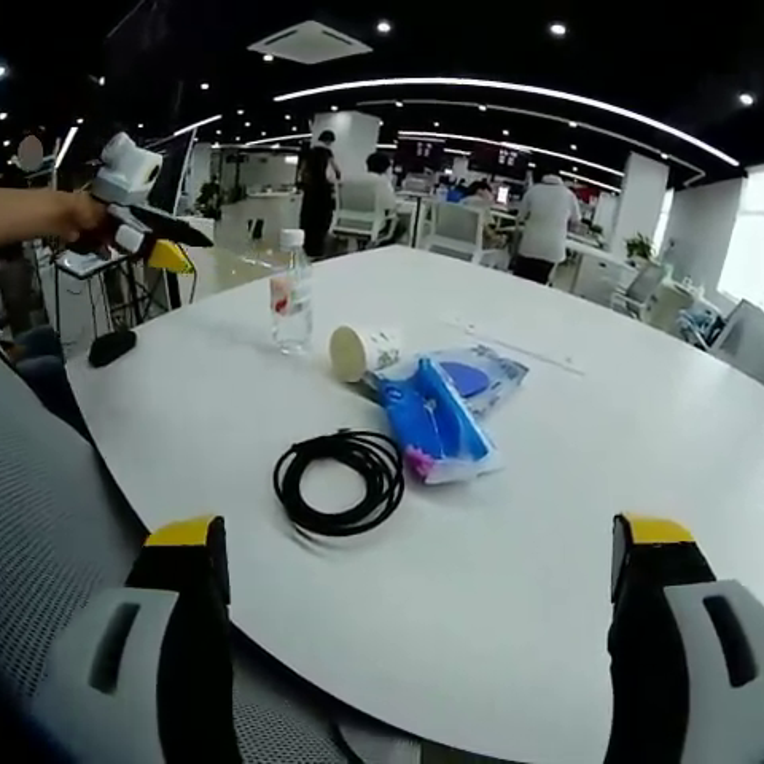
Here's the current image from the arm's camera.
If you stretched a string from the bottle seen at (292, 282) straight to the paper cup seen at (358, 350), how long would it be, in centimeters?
~13.4cm
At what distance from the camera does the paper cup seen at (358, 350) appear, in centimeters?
~40.2cm
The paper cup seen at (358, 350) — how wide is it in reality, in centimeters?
~5.5cm
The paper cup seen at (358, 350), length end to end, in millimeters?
~92mm
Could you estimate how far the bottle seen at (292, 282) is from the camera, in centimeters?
~41.3cm
